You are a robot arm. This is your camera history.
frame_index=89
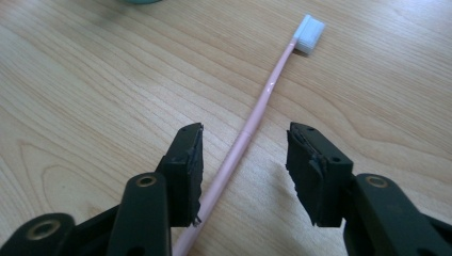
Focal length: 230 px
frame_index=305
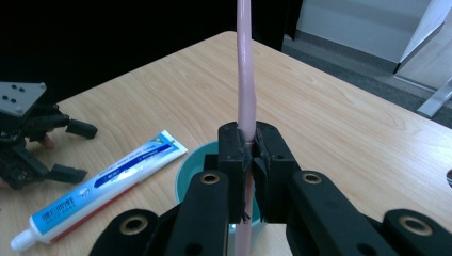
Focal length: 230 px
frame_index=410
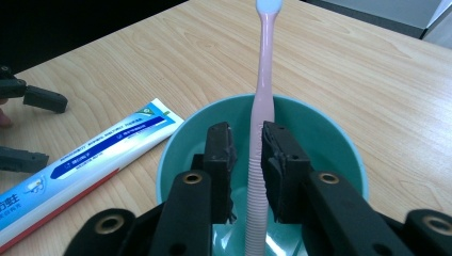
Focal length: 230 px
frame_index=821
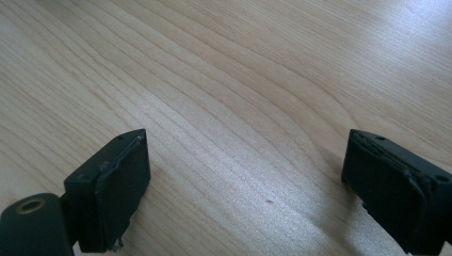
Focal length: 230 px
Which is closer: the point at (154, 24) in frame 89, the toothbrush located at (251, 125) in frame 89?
The toothbrush located at (251, 125) in frame 89 is nearer.
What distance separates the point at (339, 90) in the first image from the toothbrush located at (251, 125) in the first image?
I get 2.5 in.
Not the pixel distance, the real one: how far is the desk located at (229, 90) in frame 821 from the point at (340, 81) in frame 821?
About 2.4 in apart.
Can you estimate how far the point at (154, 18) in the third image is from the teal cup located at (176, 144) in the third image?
Around 15.2 in, point to point.
